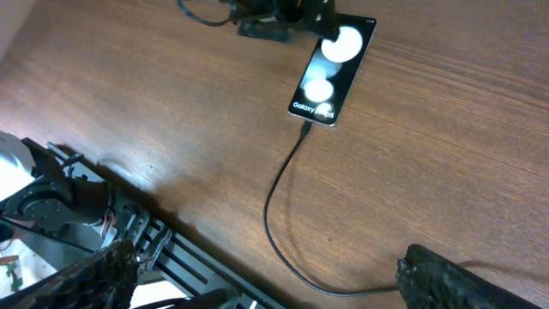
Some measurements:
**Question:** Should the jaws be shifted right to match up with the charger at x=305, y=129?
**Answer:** yes

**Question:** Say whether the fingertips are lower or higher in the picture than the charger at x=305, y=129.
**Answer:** lower

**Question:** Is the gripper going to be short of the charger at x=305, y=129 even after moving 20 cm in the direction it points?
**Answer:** yes

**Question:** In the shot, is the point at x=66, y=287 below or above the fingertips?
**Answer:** below

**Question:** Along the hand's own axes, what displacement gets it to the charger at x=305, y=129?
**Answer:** right by 4.4 cm; down by 5.7 cm; forward by 29.0 cm

